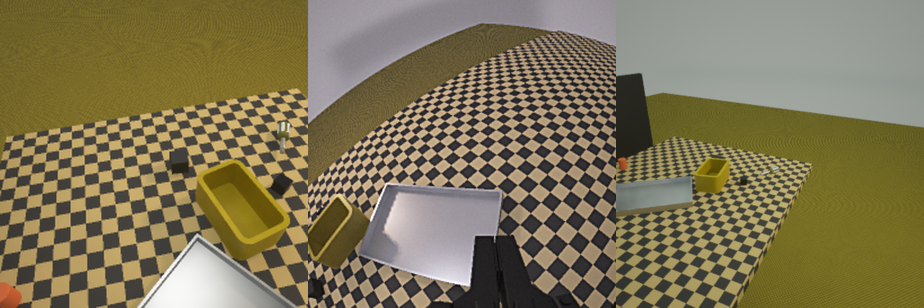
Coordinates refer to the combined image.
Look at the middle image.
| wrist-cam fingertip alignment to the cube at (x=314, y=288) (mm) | 314 left; 226 down |
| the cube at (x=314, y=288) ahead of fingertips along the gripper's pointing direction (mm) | 88 |
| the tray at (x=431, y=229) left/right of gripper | left |
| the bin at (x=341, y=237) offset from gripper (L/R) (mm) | 248 left |
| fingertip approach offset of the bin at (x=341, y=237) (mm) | 161 |
